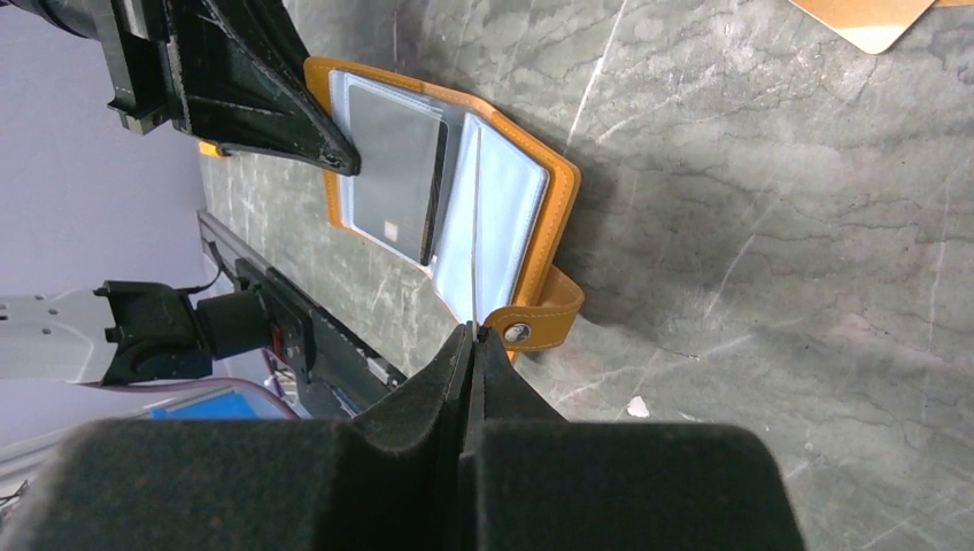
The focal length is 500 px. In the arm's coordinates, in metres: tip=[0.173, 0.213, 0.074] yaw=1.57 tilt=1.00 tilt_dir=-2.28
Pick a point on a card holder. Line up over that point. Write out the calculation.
Card holder: at (532, 280)
Where the gripper would land: (538, 315)
Offset right in the image ≈ -0.020 m
Offset up in the image ≈ 0.004 m
Image right, in the arm's axes = (cos(yaw), sin(yaw)) = (cos(1.57), sin(1.57)) = (0.001, 1.000)
Image up, in the arm's axes = (-sin(yaw), cos(yaw)) = (-1.000, 0.001)
Move = offset right · image right + offset up · image up = -0.020 · (0.001, 1.000) + 0.004 · (-1.000, 0.001) = (-0.004, -0.020) m
Target = tip + move = (0.173, 0.213) + (-0.004, -0.020) = (0.169, 0.193) m
Distance to move = √((-0.004)² + (-0.020)²) = 0.02040 m
Lined up before moving (within 0.02 m)? 0.02040 ≥ 0.02, so no
